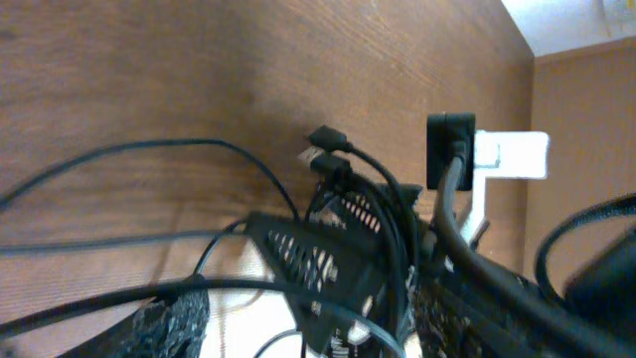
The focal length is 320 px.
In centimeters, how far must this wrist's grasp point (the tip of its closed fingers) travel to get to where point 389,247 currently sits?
5.6

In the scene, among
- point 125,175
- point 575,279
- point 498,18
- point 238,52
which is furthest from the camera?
point 498,18

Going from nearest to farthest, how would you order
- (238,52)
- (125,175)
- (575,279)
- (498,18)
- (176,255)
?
(575,279) < (125,175) < (176,255) < (238,52) < (498,18)

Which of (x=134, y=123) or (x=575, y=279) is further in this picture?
(x=134, y=123)

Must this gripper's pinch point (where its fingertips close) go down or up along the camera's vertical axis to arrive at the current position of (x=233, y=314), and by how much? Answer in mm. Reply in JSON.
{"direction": "down", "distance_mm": 57}

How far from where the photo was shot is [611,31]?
687 mm

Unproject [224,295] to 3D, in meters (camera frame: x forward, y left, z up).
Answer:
(0.211, 0.062, -0.076)

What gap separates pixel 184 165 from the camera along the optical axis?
0.188 m

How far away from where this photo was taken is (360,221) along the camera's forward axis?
0.164 metres

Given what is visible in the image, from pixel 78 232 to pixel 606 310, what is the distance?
0.233 meters

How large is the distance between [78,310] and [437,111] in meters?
0.406

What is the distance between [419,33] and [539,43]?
57.5 centimetres

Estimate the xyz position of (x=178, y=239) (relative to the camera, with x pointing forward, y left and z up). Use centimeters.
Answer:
(18.8, 8.2, -3.5)

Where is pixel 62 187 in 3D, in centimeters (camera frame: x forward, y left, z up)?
(14.8, 11.9, -0.4)

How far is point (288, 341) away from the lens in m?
0.252

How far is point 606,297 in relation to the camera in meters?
0.128

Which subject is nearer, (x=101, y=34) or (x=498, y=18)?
(x=101, y=34)

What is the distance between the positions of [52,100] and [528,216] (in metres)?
0.908

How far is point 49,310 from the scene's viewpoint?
147 millimetres

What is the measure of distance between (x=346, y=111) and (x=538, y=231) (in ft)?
2.356

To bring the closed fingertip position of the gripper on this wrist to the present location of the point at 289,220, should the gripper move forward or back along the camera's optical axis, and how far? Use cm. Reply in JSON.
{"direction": "forward", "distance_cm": 7.5}

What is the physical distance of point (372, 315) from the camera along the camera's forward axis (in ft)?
0.474

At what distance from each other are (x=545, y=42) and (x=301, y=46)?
77.3 cm

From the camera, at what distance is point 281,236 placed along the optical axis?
0.170 m

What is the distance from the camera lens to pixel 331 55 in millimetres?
272

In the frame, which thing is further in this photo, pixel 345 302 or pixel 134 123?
pixel 134 123

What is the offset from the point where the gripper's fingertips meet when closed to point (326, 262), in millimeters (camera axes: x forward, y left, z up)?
(58, -5, -5)
